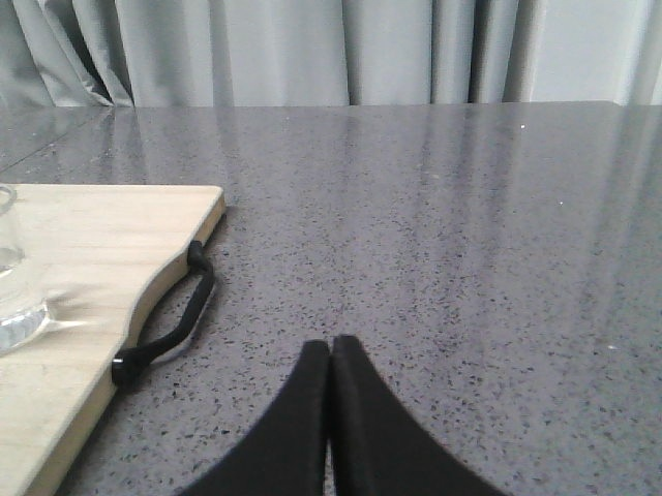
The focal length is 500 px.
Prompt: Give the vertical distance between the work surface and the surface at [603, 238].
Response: around 0 millimeters

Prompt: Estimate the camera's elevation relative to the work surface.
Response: around 157 millimeters

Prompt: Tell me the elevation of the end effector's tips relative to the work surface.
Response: around 75 millimeters

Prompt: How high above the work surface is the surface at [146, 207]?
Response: around 18 millimeters

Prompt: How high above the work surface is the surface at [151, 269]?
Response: around 18 millimeters

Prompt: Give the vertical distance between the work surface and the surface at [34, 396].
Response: around 18 millimeters

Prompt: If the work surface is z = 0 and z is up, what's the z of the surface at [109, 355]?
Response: around 19 millimeters

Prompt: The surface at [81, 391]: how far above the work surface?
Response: around 19 millimeters

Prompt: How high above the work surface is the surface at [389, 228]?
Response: around 0 millimeters

